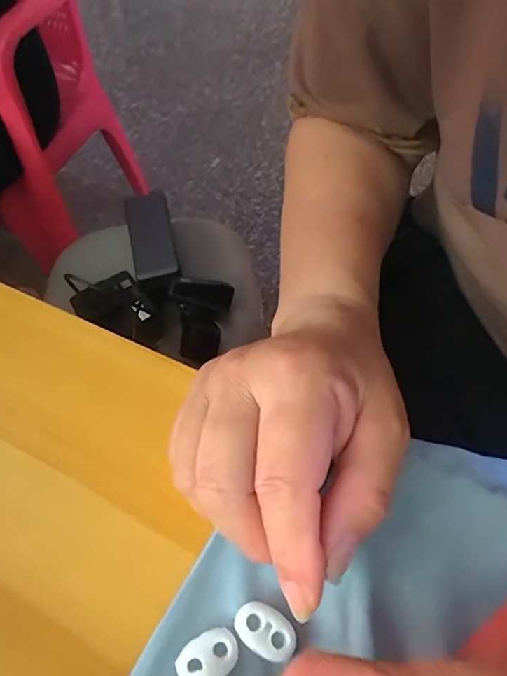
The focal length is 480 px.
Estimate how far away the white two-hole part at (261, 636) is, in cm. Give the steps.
Endpoints: (239, 609), (292, 654)
Real size ≈ 2.5 cm
Apparent size = sqrt((292 - 239)^2 + (654 - 609)^2) = 70 px
Distance = focal length * real size / apparent size = 480 * 2.5 / 70 = 17.1 cm
